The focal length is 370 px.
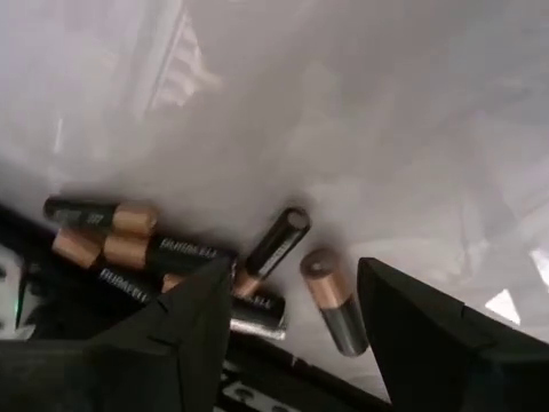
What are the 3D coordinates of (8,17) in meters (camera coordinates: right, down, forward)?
(-0.075, -0.053, 0.100)

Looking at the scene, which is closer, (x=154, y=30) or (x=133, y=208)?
(x=154, y=30)

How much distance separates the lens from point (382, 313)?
8.8cm

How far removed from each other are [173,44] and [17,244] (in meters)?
0.109

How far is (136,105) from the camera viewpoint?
112mm

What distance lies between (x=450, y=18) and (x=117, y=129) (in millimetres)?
98

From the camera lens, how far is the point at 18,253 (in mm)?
144

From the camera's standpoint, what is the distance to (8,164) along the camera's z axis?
13.7 cm

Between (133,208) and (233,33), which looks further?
(133,208)

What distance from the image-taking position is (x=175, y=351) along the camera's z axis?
5.8 cm

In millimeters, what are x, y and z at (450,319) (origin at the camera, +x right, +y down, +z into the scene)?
(32, 21, 69)

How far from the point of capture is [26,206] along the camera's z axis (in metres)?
0.151

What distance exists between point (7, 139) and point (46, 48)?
0.147 feet

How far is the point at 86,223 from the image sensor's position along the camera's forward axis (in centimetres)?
13.7

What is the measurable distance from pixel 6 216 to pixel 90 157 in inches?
2.26

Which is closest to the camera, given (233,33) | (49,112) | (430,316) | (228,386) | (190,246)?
(430,316)

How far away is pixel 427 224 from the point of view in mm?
124

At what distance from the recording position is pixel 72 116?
0.118 meters

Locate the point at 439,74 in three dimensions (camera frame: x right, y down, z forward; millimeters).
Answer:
(40, -32, 94)

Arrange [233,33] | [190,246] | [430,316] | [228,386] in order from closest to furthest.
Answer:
[430,316]
[233,33]
[190,246]
[228,386]

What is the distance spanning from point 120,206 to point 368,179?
0.089 meters

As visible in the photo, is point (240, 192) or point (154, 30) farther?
point (240, 192)

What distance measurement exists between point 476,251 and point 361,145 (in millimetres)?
57
